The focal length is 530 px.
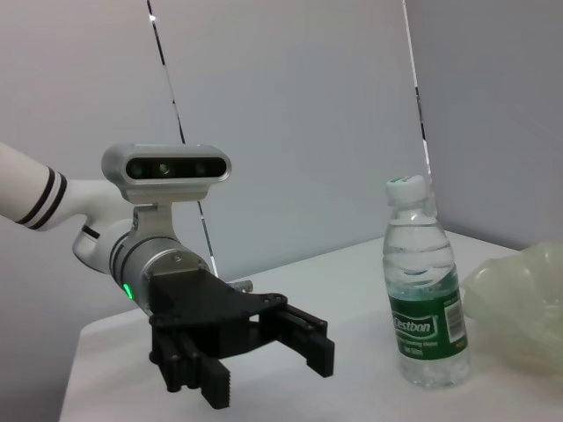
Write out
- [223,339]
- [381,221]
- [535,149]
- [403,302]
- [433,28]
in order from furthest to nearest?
1. [381,221]
2. [433,28]
3. [535,149]
4. [403,302]
5. [223,339]

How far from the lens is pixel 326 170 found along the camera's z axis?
0.900m

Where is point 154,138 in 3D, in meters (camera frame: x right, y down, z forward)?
(-0.205, -0.114, 0.825)

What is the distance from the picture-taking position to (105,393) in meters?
0.566

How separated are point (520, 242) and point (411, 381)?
37.1 centimetres

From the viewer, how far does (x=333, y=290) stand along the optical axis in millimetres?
727

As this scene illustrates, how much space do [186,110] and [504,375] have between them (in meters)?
0.586

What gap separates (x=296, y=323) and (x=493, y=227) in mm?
560

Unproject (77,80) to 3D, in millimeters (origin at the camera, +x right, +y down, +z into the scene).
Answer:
(-305, -193, 784)

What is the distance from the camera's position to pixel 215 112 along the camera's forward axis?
839mm

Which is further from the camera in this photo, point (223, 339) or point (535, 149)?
point (535, 149)

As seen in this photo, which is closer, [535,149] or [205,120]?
[535,149]

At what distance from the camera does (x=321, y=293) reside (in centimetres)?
72.9

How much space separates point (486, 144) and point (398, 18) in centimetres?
27.4

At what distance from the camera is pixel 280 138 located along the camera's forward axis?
87.0 cm

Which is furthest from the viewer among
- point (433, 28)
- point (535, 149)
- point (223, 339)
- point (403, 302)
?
point (433, 28)

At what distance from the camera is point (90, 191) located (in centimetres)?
50.6

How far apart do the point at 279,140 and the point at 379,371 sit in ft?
1.539

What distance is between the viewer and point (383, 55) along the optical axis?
0.890 meters

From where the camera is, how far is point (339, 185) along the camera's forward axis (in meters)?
0.911

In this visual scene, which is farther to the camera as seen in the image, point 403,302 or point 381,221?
point 381,221

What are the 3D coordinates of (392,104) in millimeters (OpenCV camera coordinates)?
(179, -184, 908)

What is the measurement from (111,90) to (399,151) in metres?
0.481
